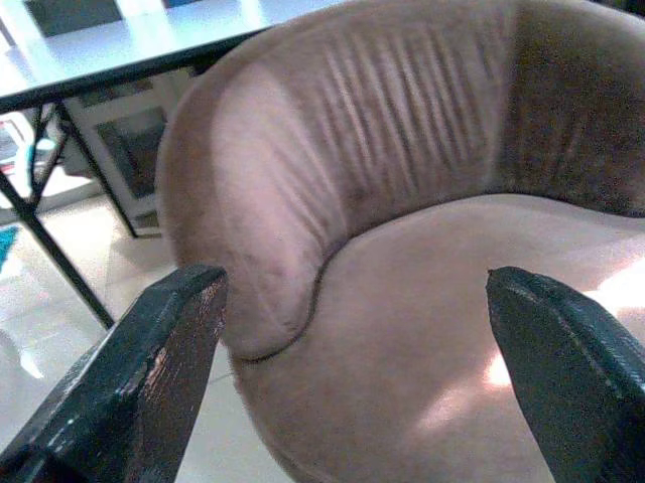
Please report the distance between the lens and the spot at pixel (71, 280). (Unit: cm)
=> 93.1 cm, roughly.
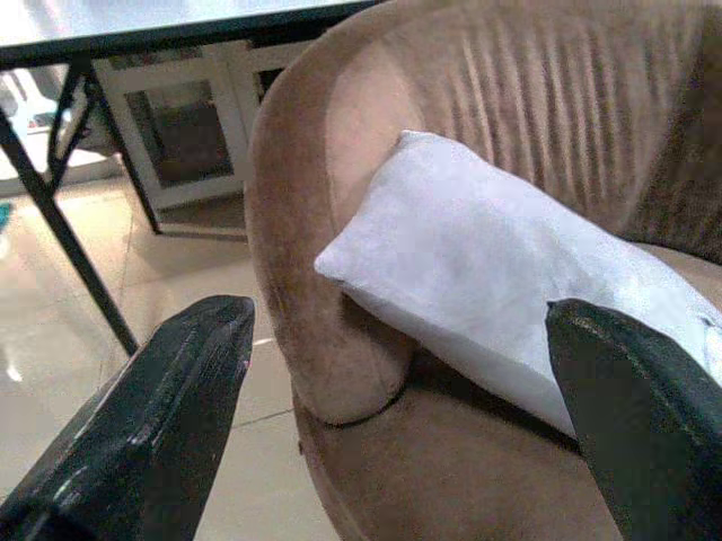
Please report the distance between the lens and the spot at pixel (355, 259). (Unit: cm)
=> 35.7 cm, roughly.
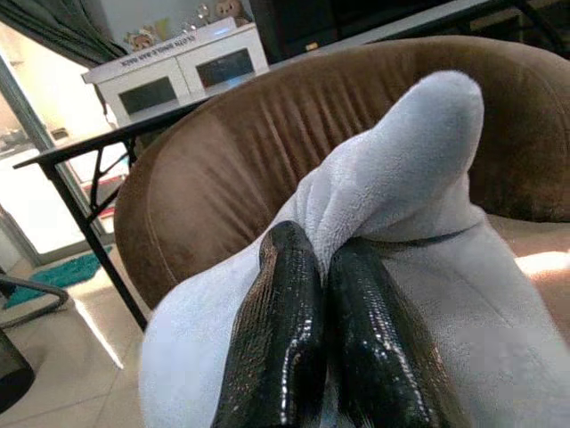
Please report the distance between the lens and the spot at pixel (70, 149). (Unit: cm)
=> 94.8 cm, roughly.
